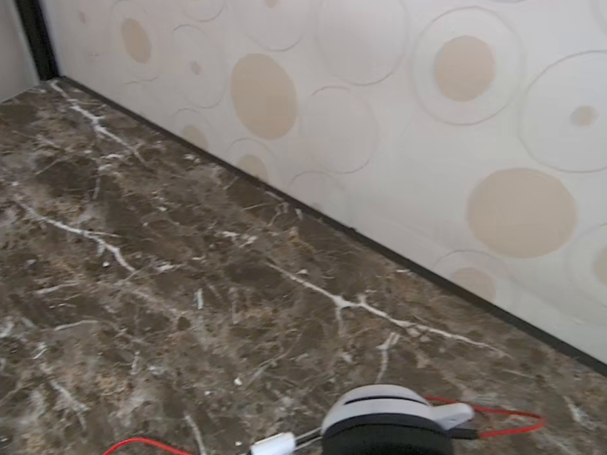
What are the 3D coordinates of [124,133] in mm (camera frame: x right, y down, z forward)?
(-274, -131, 657)

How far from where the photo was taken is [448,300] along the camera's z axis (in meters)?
0.528

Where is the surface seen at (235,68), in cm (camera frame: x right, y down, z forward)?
(-9.2, -19.2, 59.0)

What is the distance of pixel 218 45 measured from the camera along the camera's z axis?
1.921 feet

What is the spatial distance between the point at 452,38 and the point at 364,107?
115 mm

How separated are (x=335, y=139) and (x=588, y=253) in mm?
298

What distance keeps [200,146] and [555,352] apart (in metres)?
0.539

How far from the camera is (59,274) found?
0.469m

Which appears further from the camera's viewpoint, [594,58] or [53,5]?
[53,5]

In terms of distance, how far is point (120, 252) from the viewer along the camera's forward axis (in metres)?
0.502

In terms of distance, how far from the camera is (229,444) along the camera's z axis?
0.373 metres

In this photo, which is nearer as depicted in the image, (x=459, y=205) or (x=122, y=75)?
(x=459, y=205)

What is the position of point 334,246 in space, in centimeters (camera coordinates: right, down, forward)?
(3.6, 2.5, 55.9)

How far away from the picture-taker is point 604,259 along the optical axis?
1.556 feet

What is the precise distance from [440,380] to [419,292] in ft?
0.353

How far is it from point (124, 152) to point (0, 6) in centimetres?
32.0

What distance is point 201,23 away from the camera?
22.88 inches

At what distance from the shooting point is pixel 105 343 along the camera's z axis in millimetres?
420

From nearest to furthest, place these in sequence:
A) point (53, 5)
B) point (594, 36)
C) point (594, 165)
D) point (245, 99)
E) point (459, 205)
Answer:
point (594, 36)
point (594, 165)
point (459, 205)
point (245, 99)
point (53, 5)

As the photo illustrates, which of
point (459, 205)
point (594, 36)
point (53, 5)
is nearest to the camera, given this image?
point (594, 36)

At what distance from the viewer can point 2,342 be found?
1.322ft

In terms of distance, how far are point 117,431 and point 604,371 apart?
0.510m

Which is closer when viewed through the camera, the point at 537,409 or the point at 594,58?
the point at 594,58
